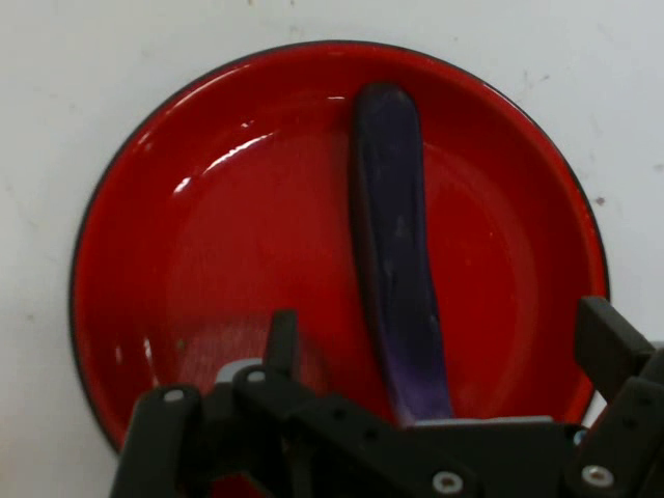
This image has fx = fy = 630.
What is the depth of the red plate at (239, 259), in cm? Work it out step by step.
Actual span ≈ 23.6 cm
Edge pixels: (76, 255), (594, 223)
Apparent span = sqrt((594 - 76)^2 + (255 - 223)^2) = 519 px
Distance from the camera = focal length * actual span / apparent span = 630 * 23.6 / 519 = 28.6 cm
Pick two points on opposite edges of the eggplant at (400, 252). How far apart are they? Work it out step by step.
Actual span ≈ 3.6 cm
Edge pixels: (355, 258), (427, 250)
Apparent span = sqrt((427 - 355)^2 + (258 - 250)^2) = 72 px
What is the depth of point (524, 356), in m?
0.29
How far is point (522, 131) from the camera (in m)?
0.30
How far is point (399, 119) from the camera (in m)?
0.30
